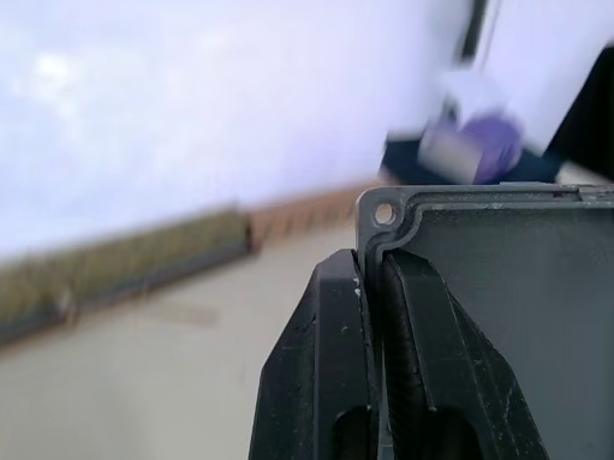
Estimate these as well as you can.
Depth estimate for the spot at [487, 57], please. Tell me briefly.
It's 38.6 in away.

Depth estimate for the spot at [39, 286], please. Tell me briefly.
It's 16.2 in away.

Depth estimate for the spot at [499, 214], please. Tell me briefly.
It's 4.0 in away.

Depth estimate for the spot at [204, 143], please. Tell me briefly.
It's 30.5 in away.

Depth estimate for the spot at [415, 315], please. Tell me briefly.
It's 2.7 in away.

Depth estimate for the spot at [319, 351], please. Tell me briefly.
It's 2.5 in away.

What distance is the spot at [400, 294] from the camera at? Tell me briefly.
2.9 in.

